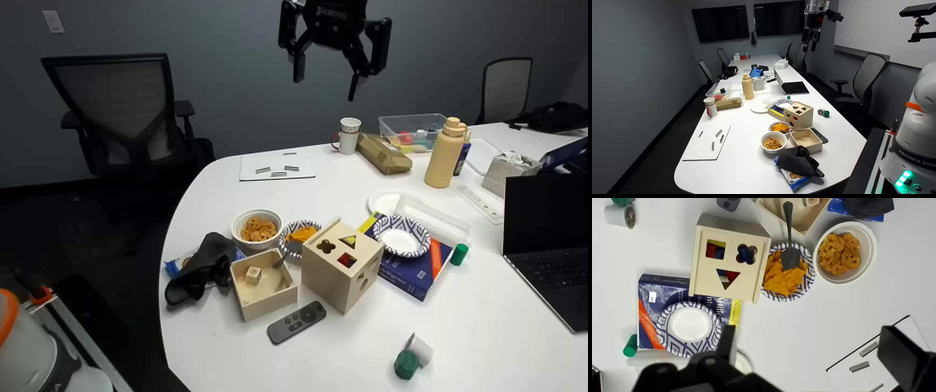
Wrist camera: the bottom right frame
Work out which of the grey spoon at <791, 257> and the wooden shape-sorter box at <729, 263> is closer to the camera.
The wooden shape-sorter box.
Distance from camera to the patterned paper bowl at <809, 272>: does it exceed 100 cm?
No.
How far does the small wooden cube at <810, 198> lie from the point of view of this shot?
59.1 cm.
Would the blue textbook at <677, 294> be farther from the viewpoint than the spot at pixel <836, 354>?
No.
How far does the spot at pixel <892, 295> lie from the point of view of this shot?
76.3 cm.
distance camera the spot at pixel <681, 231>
61.0 cm.
